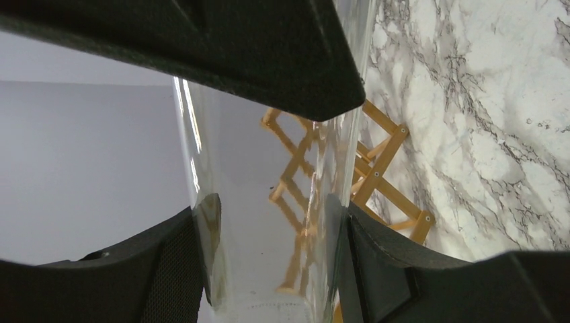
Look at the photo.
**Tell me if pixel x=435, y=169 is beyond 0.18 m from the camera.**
yes

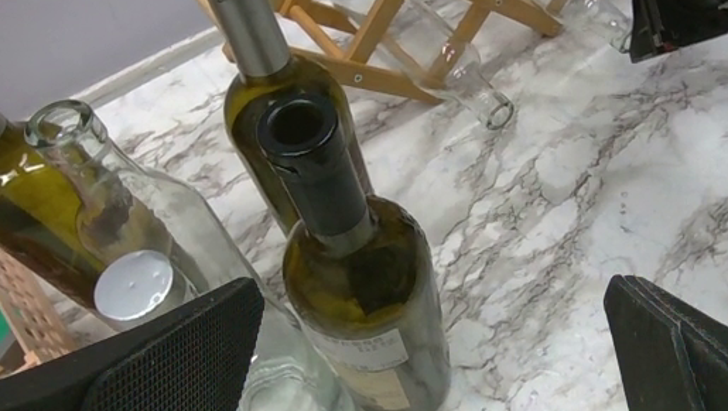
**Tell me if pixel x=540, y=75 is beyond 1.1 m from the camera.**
no

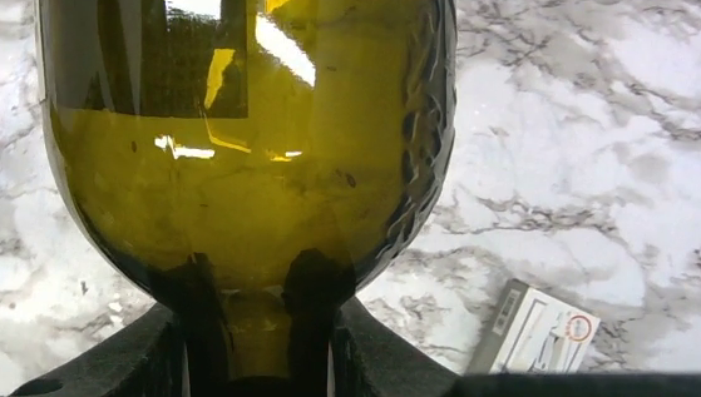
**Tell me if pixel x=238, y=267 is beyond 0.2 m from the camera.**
no

